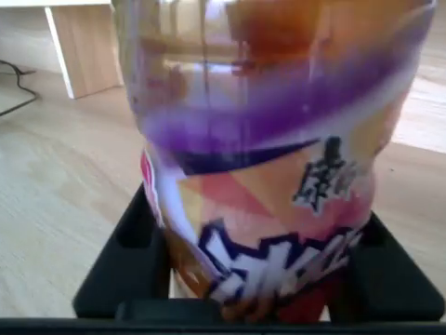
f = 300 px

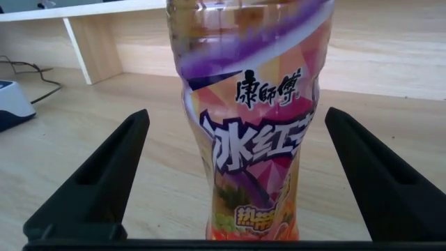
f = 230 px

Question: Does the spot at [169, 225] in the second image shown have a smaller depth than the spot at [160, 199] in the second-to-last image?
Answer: nope

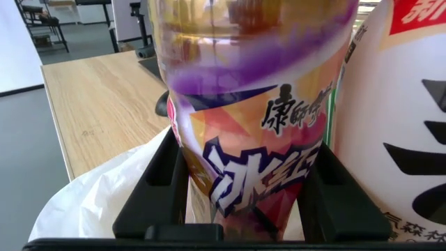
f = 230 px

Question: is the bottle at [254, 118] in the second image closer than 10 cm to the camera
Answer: yep

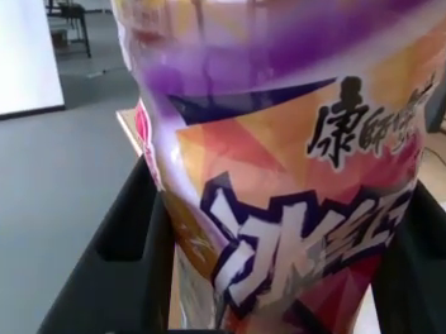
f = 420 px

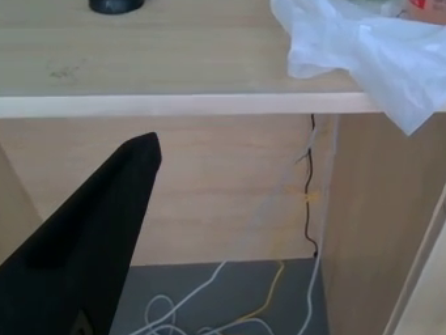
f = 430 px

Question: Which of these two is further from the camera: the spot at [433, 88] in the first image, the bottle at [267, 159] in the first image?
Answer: the spot at [433, 88] in the first image

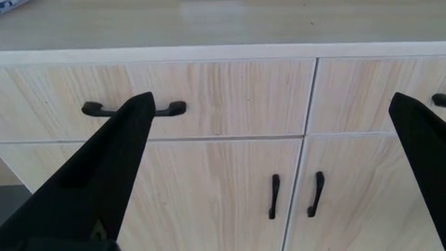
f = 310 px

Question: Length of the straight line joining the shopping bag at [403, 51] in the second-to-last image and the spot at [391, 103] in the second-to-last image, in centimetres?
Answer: 3.5 cm

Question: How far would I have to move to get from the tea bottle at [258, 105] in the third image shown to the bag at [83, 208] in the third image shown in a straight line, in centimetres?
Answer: 13.3 cm

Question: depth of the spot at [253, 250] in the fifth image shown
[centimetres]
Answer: 119.8 cm

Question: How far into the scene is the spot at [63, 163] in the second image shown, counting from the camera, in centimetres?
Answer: 28.6 cm

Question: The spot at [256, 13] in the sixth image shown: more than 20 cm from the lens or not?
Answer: yep

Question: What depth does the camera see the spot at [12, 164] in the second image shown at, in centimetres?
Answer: 29.2 cm

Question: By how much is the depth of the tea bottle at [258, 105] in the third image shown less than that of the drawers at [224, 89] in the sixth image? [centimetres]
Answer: 31.3 cm

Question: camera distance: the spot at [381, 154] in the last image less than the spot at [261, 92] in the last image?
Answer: nope

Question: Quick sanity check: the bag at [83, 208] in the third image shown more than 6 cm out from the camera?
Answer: yep

